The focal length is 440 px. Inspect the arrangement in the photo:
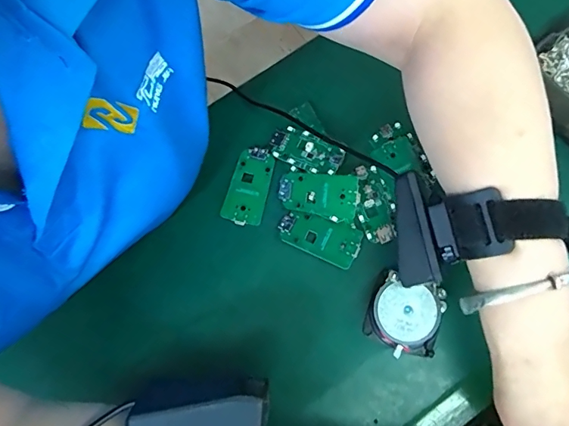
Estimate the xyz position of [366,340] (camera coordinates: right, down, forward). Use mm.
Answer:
(61, 91, 318)

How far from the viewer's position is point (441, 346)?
0.31m

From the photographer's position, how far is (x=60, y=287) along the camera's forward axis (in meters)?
0.30

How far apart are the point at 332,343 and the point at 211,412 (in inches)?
4.33

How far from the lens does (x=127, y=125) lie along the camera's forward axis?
0.26 meters

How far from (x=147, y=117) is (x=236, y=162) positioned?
0.12 metres

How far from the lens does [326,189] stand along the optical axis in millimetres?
335

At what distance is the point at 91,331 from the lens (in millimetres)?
344

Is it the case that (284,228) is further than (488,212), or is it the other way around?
(284,228)

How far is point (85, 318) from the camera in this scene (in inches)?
13.75

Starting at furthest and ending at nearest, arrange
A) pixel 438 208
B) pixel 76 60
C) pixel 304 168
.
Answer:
pixel 304 168, pixel 438 208, pixel 76 60

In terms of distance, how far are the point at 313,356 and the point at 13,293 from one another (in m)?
0.19

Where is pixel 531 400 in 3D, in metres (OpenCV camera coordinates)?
(0.124, 0.093, 0.211)

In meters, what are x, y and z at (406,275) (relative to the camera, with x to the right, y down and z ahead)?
(0.077, 0.039, 0.269)

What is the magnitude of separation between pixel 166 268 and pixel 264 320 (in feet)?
0.30

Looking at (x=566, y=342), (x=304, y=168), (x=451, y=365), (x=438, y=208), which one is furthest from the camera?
(x=304, y=168)

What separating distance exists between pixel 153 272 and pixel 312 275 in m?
0.13

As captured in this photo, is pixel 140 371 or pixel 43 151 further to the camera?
pixel 140 371

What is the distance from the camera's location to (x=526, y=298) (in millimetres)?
208

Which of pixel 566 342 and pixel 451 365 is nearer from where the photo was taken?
pixel 566 342

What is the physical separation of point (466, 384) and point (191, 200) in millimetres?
255

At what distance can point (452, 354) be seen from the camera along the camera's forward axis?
30.9 centimetres

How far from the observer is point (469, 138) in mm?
217
